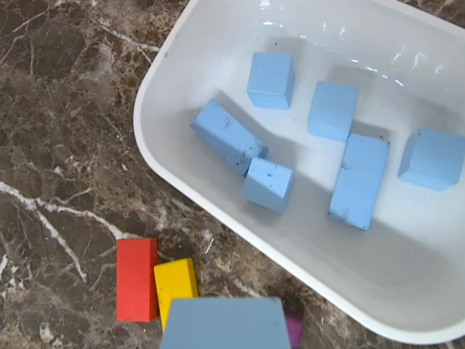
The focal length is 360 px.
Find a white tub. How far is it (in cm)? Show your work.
Pixel: (350, 307)
Opposite edges: (278, 264), (428, 14)
Apparent size = √((428 - 278)² + (264 - 14)²) = 292 px
Actual size ≈ 16.5 cm
Depth = focal length × actual size / apparent size = 360 × 16.5 / 292 = 20.3 cm
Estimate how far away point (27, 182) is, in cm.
34.6
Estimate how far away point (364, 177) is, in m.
0.253
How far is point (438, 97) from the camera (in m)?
0.258
